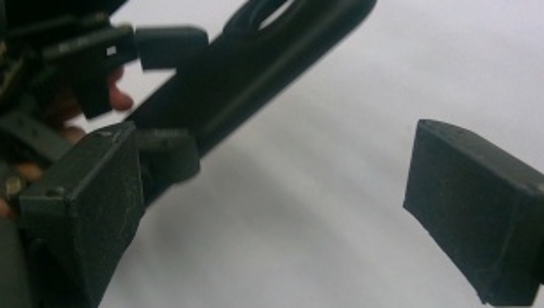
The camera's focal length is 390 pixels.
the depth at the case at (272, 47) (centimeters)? 15.6 cm
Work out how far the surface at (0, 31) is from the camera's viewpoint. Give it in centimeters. 17.2 cm
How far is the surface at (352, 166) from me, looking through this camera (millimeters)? 249 mm
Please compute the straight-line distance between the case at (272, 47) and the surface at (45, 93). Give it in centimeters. 11.7 cm
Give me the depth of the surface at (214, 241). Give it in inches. 10.2 in
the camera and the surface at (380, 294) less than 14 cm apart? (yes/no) No
